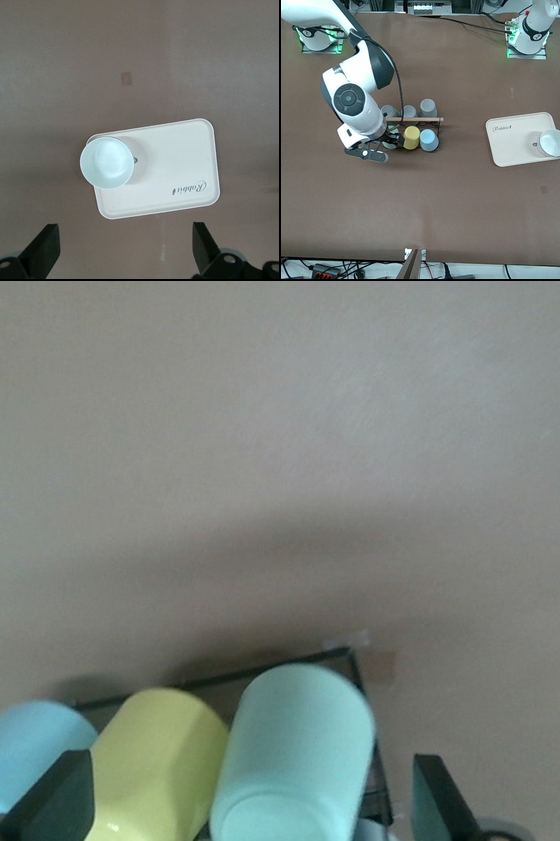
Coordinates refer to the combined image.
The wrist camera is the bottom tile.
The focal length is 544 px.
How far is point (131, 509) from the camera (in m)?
0.356
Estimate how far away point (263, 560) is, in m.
0.357
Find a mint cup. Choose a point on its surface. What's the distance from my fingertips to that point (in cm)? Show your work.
Where the fingertips would meet: at (257, 766), depth ≈ 16.4 cm
Mint cup: at (290, 770), depth ≈ 21.4 cm
Forward = object depth - fingertip depth = 21.4 - 16.4 = 5.0 cm
Right of the fingertips ≈ 1.0 cm
Down from the fingertips ≈ 2.0 cm
Total distance = sqrt(forward^2 + right^2 + down^2) = sqrt(5.0^2 + 1.0^2 + 2.0^2) = 5.5 cm
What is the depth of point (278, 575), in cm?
35.8
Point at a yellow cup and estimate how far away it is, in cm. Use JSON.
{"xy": [155, 791], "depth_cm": 23.6}
